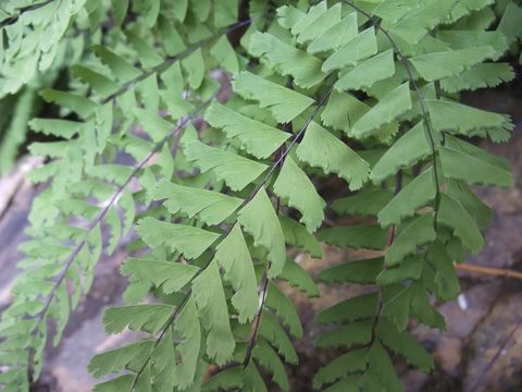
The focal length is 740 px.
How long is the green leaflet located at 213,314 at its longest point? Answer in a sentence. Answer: I'd guess 1.9 centimeters.
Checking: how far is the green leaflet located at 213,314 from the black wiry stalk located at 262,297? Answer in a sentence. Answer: That's roughly 2.8 centimeters.
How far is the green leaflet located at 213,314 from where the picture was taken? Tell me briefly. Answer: Close to 14.2 centimeters.
